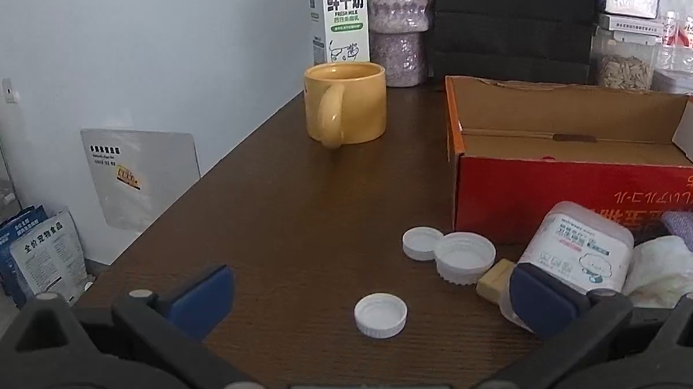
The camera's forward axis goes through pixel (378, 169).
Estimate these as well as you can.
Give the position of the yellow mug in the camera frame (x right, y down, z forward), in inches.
(-1.2, -2.8, 17.9)
